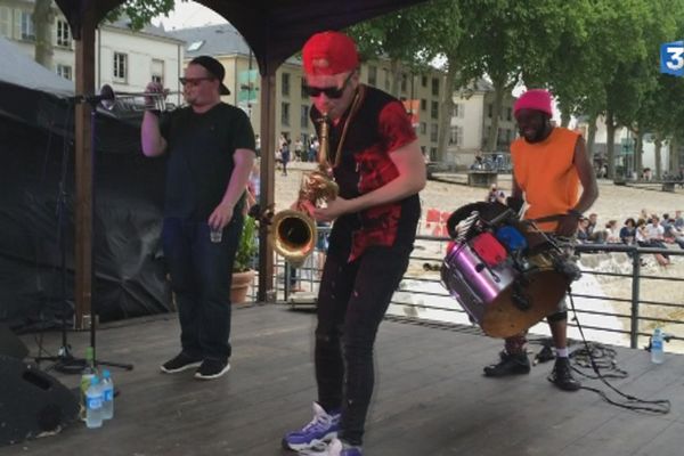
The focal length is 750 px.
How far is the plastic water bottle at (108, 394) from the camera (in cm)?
377.3
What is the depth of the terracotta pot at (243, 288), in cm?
766.4
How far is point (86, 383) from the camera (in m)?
3.788
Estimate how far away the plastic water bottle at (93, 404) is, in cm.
364.3
